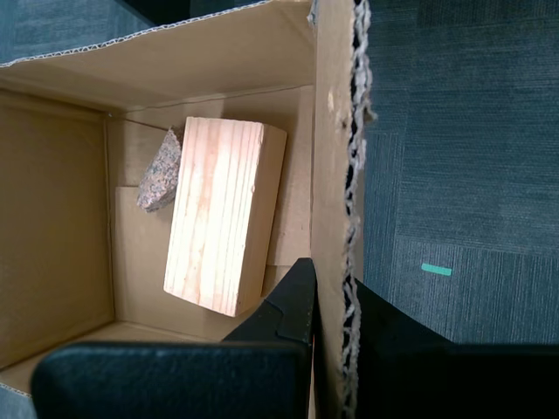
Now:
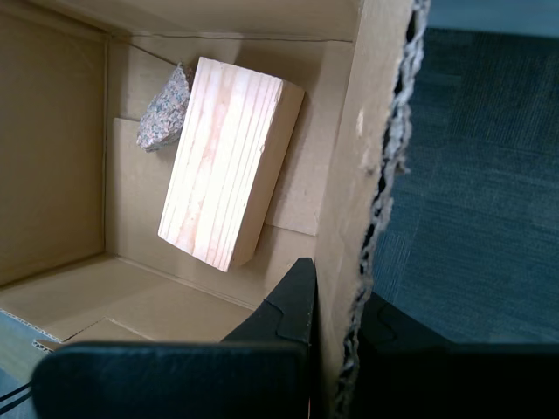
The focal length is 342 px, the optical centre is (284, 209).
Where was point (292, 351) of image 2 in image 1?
on the gripper
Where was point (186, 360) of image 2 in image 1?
on the gripper
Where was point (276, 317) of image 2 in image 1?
on the gripper
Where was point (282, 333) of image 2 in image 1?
on the gripper
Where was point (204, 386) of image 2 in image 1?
on the gripper
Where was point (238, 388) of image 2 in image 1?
on the gripper
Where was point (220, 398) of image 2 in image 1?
on the gripper
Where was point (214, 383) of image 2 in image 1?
on the gripper
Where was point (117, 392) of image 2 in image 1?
on the gripper
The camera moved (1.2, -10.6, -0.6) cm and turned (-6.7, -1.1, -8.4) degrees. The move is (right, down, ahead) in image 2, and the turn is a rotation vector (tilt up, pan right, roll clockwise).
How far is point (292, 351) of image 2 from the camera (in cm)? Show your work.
Same point in image 1: it moves with the camera, so can't triangulate
Depth ~ 3.4 cm
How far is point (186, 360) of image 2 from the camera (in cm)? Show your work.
Same point in image 1: it moves with the camera, so can't triangulate
Depth ~ 3.4 cm
